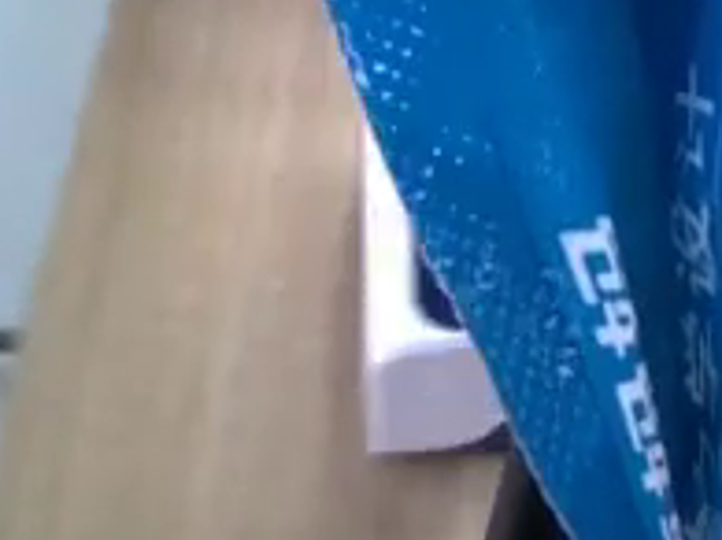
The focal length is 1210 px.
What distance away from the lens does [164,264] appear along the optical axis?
0.30 meters

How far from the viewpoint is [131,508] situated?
0.864 feet

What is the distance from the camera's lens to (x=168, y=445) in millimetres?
272

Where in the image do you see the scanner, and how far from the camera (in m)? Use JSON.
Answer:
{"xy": [427, 349], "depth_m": 0.251}

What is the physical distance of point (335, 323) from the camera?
0.29m

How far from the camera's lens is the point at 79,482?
0.881 feet

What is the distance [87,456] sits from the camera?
272mm
